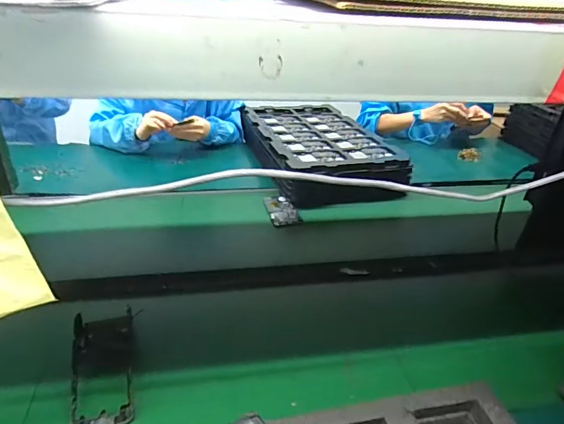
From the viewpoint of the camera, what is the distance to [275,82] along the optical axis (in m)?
0.263

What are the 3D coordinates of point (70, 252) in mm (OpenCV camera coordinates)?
(-394, 76, 771)

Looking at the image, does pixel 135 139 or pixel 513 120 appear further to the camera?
pixel 513 120

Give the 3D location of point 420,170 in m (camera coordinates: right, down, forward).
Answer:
(0.418, -0.126, 1.249)

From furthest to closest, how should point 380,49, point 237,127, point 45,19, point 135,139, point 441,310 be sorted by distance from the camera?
point 237,127 → point 135,139 → point 441,310 → point 380,49 → point 45,19

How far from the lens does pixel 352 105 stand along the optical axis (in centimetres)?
145.1

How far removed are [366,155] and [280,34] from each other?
855 millimetres

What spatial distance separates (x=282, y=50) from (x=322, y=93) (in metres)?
0.038

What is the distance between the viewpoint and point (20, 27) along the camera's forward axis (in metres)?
0.223

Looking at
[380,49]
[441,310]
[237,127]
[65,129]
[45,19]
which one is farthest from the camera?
[65,129]

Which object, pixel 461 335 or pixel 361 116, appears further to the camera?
pixel 361 116

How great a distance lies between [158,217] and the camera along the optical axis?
90.9 centimetres

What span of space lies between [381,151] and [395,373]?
65.0 centimetres

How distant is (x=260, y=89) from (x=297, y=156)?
757 millimetres

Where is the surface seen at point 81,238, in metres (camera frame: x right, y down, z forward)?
(-0.382, 0.051, 0.788)

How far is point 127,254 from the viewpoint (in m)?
0.834

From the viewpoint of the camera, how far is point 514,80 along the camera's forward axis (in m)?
0.298

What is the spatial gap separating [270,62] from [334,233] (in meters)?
0.807

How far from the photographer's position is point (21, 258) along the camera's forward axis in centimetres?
30.5

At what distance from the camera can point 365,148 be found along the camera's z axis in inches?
43.72

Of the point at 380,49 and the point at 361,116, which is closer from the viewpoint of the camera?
the point at 380,49

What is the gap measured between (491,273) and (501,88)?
1.883 ft

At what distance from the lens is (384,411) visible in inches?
17.70
